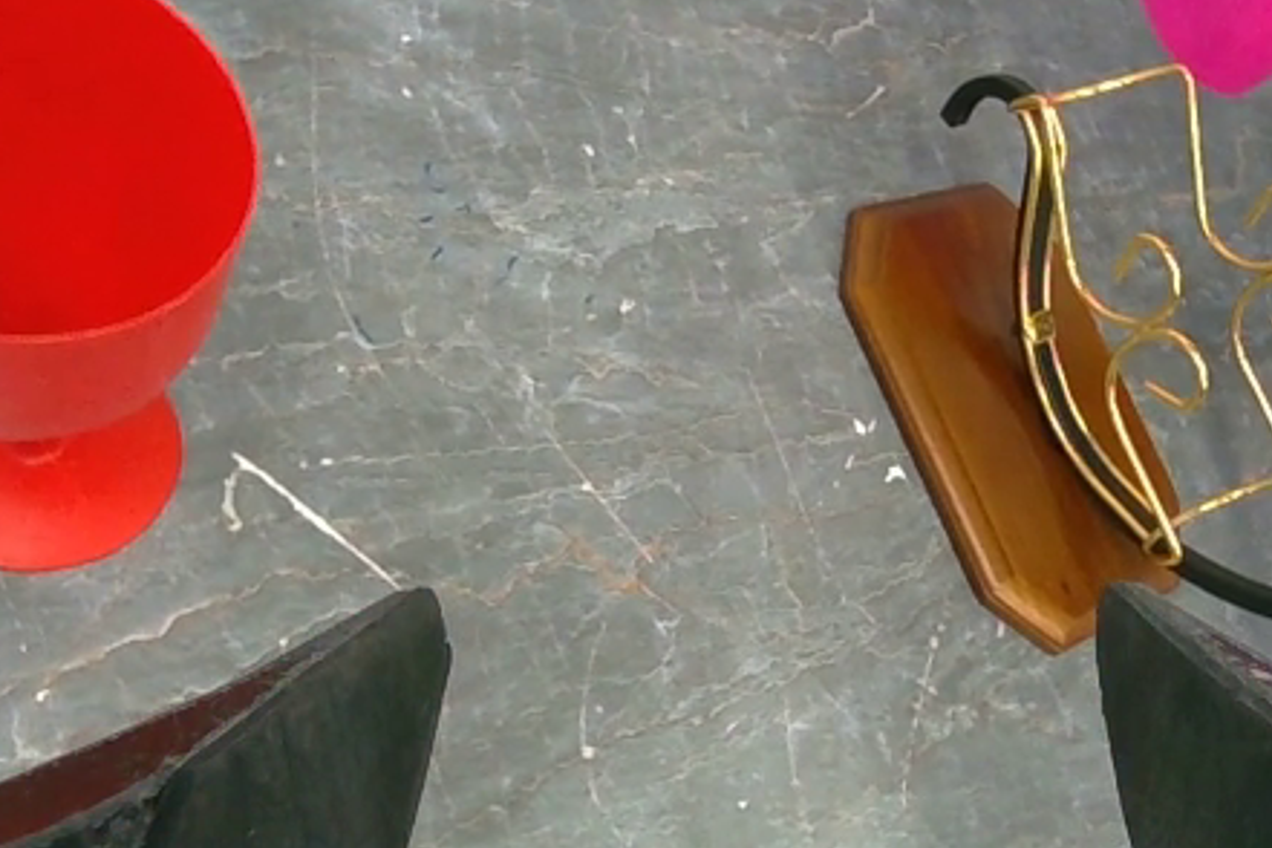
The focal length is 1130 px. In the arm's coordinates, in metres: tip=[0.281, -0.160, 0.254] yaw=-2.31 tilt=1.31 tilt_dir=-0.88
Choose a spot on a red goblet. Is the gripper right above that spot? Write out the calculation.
Red goblet: pixel (50, 148)
Where the gripper would land: (385, 796)
Gap right in the picture ≈ -0.112 m
Gap up in the picture ≈ 0.123 m
Picture right, in the arm's axes = (cos(yaw), sin(yaw)) = (cos(-2.31), sin(-2.31)) = (-0.674, -0.739)
Picture up, in the arm's axes = (-sin(yaw), cos(yaw)) = (0.739, -0.674)
Move = gap right · picture right + gap up · picture up = -0.112 · (-0.674, -0.739) + 0.123 · (0.739, -0.674) = (0.166, 0.000) m
New position = tip + move = (0.281, -0.160) + (0.166, 0.000) = (0.447, -0.160) m
Length of the move = √(0.166² + 0.000²) = 0.166 m
Lined up (within 0.02 m)? 0.166 ≥ 0.02, so no
